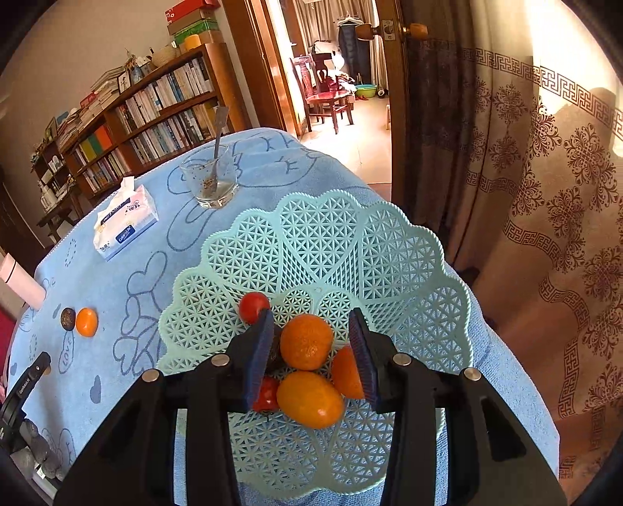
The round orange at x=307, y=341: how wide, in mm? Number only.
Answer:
33
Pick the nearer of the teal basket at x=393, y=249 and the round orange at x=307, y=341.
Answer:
round orange
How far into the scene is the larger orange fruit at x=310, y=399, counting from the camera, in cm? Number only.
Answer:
12.1
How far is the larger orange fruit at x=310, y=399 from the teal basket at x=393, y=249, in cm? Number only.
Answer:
11.7
